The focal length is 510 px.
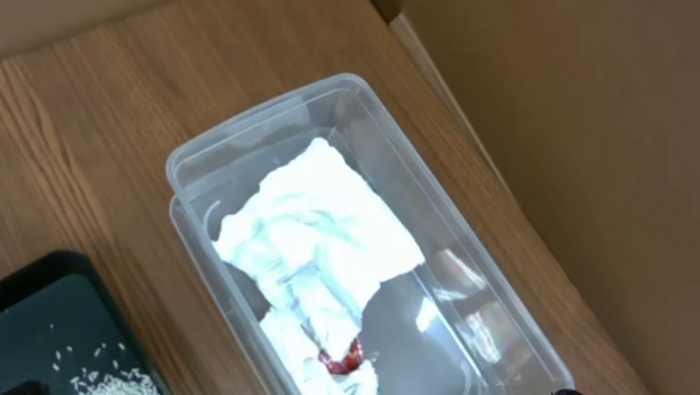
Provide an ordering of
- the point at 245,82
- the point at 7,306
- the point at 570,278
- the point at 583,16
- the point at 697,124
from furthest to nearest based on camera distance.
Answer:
the point at 570,278 → the point at 245,82 → the point at 583,16 → the point at 697,124 → the point at 7,306

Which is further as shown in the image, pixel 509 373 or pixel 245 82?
pixel 245 82

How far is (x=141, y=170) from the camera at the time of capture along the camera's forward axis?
46.1 centimetres

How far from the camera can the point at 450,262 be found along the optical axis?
460 millimetres

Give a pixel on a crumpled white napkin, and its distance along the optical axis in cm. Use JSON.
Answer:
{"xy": [309, 229], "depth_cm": 44.8}

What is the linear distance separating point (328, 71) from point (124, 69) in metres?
0.21

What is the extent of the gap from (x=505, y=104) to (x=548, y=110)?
0.187 feet

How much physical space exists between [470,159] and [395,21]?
21.4 centimetres

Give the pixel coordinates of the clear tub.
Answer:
[271, 104]

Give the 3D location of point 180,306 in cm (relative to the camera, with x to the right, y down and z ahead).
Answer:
(-14.7, 9.5, 42.6)

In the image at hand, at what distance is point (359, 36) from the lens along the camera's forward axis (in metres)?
0.60

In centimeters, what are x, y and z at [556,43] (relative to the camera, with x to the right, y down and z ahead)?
(19.0, -14.2, 49.8)

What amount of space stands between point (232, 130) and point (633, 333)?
446 millimetres

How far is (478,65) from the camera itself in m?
0.59

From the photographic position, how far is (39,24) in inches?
17.92

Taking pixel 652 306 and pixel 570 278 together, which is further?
pixel 570 278

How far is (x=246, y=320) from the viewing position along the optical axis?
365mm

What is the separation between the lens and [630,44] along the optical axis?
1.441 feet

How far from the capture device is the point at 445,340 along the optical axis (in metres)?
0.48
